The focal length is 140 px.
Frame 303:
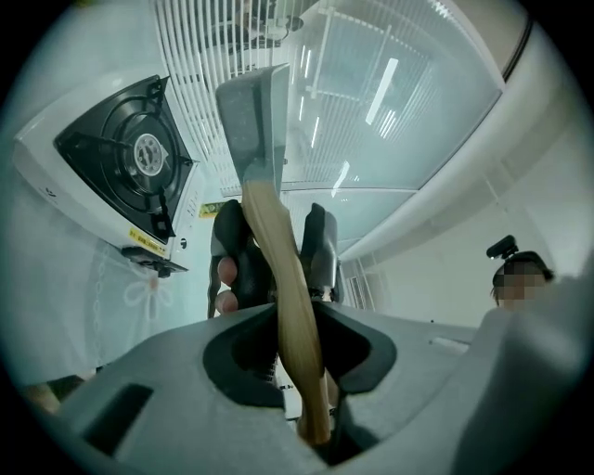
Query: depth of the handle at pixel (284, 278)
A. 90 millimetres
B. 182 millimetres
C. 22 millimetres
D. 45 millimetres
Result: A
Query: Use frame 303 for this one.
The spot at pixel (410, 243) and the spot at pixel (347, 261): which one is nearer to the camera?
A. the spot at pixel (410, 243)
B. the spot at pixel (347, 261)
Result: A
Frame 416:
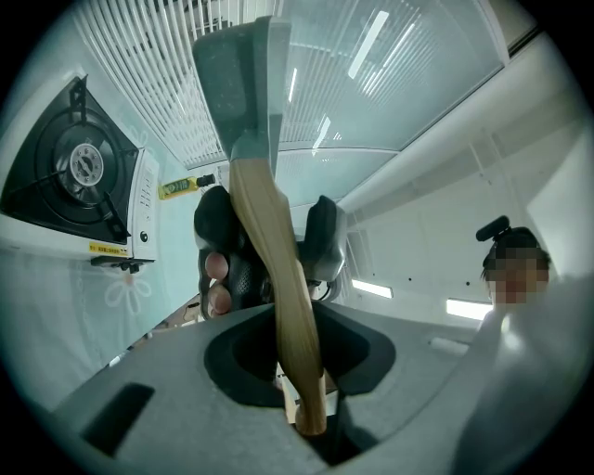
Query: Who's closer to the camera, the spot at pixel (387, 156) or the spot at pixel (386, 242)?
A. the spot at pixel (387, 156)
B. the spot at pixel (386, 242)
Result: A
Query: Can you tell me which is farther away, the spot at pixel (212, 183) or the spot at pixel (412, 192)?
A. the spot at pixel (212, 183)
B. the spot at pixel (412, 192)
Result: B
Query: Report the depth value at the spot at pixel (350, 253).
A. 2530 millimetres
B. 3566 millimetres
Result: B
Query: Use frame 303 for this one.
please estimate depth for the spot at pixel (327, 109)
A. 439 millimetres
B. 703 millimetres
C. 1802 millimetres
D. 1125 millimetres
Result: A
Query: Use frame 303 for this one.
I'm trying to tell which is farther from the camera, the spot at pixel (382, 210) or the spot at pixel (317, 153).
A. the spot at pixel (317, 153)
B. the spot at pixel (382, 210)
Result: B
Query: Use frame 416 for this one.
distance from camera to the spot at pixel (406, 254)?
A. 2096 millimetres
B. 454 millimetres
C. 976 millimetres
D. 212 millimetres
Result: A
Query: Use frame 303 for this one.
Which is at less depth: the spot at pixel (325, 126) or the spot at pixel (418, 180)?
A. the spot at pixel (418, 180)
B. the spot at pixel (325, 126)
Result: B
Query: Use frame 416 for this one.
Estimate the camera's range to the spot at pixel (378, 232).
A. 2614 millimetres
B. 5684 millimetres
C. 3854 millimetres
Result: A
